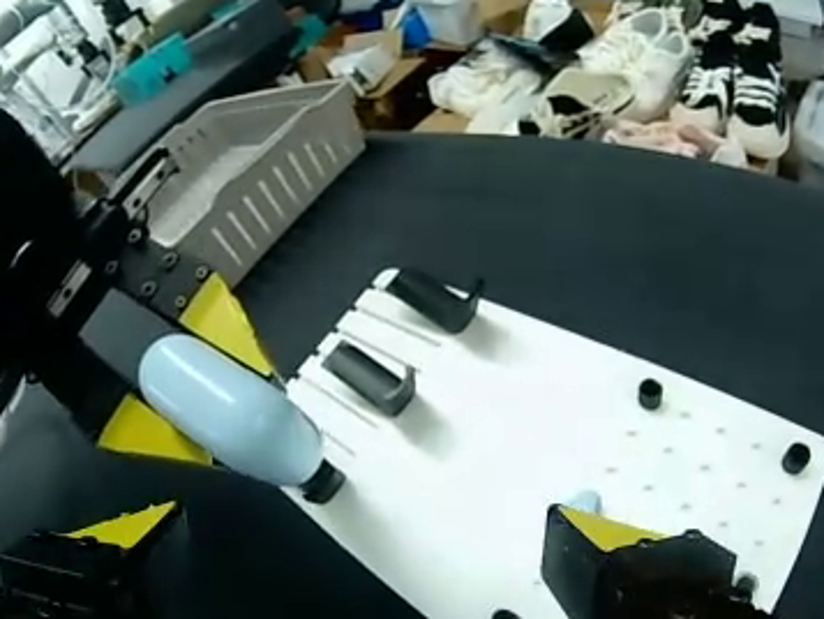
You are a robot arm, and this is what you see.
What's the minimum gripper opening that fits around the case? 23 millimetres
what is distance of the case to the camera 115 millimetres
